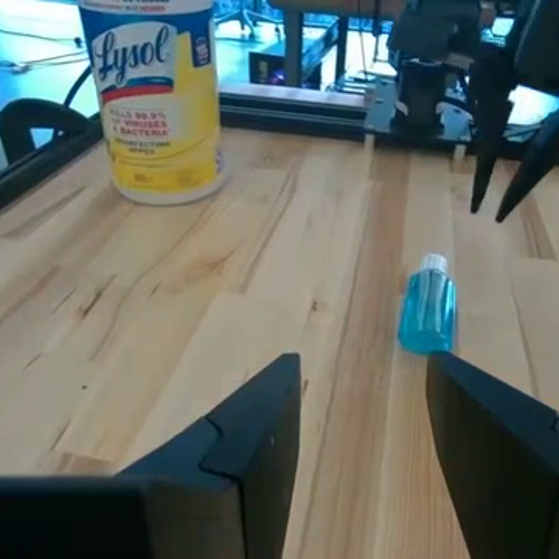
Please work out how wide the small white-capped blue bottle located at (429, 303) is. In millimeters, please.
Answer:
35
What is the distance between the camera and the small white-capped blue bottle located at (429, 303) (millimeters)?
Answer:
342
